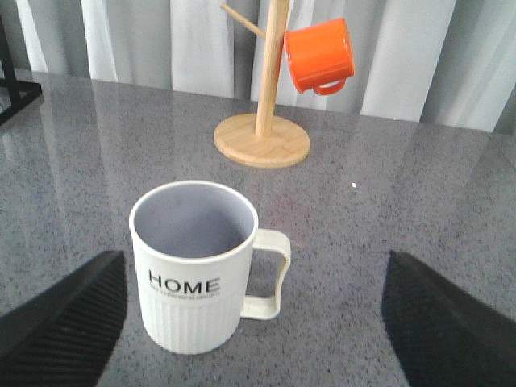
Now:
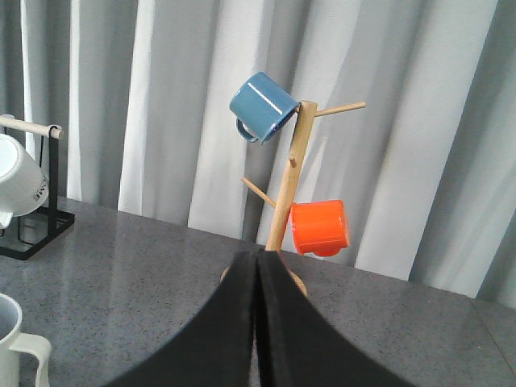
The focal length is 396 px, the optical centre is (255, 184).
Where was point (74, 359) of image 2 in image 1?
[58, 218]
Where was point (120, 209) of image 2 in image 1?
[93, 77]
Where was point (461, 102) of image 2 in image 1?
out of view
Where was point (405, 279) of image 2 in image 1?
[417, 120]
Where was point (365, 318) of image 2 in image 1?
[375, 158]
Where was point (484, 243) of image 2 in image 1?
[507, 67]
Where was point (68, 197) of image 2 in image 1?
[33, 69]
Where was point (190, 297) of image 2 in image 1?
[182, 154]
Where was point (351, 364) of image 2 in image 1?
on the gripper
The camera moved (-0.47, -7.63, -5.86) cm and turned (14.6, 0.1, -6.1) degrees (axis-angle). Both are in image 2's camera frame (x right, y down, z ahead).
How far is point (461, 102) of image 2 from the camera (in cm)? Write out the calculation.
In image 1: out of view, so can't triangulate
Depth by eye ≈ 58.2 cm
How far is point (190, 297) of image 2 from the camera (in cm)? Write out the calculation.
In image 1: (182, 154)
Lens distortion: small
Without the rotation = (182, 154) rotated by (-14.6, -0.1, 6.1) degrees = (179, 248)
Parallax in y = 248 - 297 = -49 px
Pixels from centre = 248 - 184 = 64 px
Depth = (focal length · move down - pixels from centre · move ahead) / parallax = (396 · (-7.63) - 64 · (-5.86)) / (-49) = (-3021.48 - (-375.04)) / (-49) = -2646.44 / (-49) = 54.0 cm
